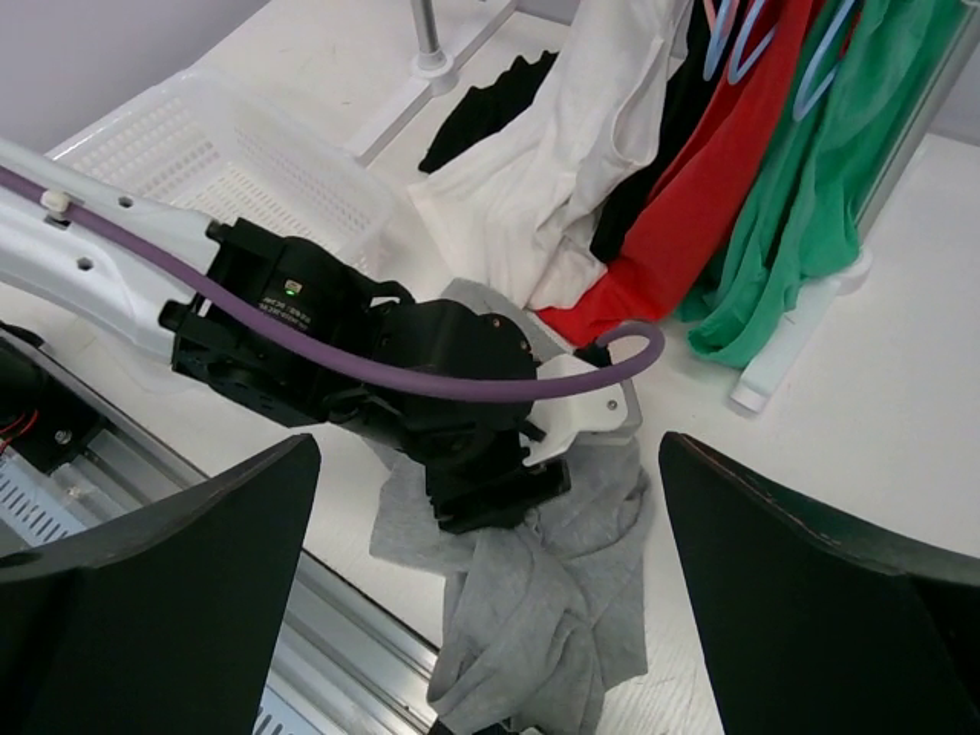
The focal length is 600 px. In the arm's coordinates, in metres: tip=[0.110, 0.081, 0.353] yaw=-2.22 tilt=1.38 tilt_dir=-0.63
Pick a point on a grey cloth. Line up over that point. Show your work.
Grey cloth: pixel (542, 616)
Going straight down, the gripper lands at: (529, 605)
Error right in the picture: about 0.009 m
Error up in the picture: about -0.007 m
Picture right, in the arm's axes = (cos(yaw), sin(yaw)) = (cos(-2.22), sin(-2.22)) = (-0.605, -0.797)
Picture up, in the arm's axes = (-sin(yaw), cos(yaw)) = (0.797, -0.605)
Move = error right * picture right + error up * picture up = 0.009 * (-0.605, -0.797) + (-0.007) * (0.797, -0.605) = (-0.011, -0.003) m
Target = tip + move = (0.110, 0.081) + (-0.011, -0.003) = (0.099, 0.078) m
Length of the move = sqrt((-0.011)^2 + (-0.003)^2) = 0.011 m
Already lined up (within 0.02 m)? 0.011 < 0.02, so yes
